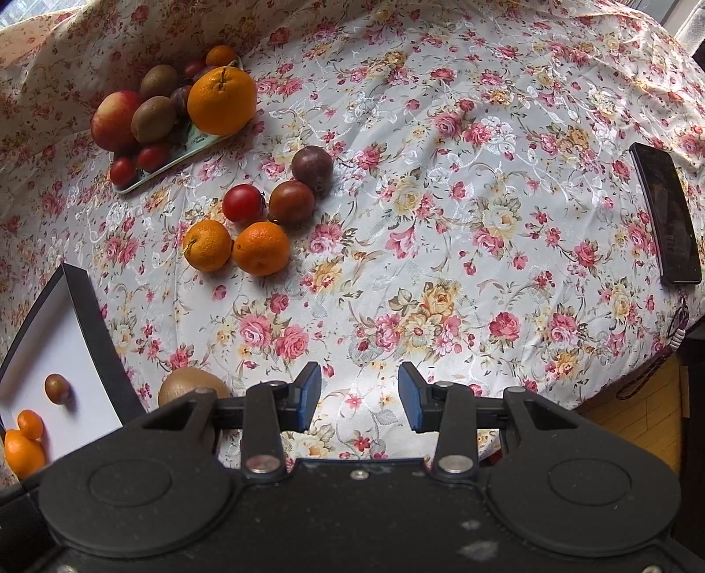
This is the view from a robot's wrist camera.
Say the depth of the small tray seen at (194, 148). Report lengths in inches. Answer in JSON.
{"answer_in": 11.3}

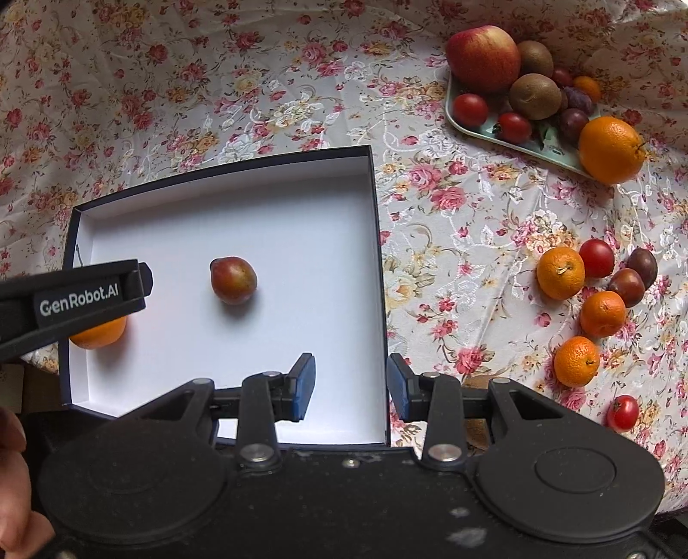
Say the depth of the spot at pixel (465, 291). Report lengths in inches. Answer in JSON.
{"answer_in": 9.2}

